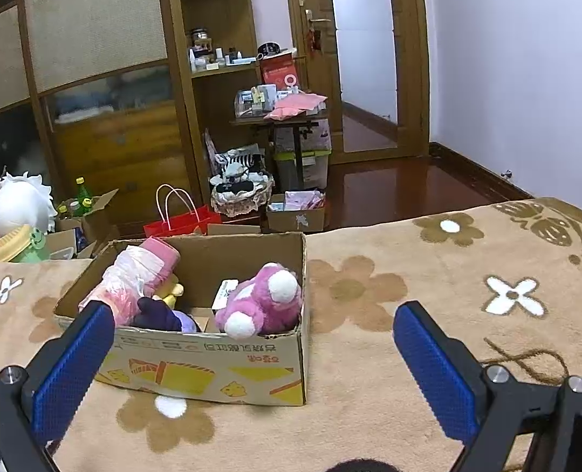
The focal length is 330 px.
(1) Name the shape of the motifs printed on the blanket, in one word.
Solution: Flower
(2) Is pixel column 15, row 139 further back in the scene than the cardboard box at column 202, row 368?
Solution: yes
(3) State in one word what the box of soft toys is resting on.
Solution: Blanket
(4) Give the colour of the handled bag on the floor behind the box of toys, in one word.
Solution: Red
(5) Roughly how far is the flowered beige blanket at column 364, row 389 from the dark purple soft toy at column 162, row 314 in the actual scene? Give it in centimeters. Digits only.
Solution: 20.6
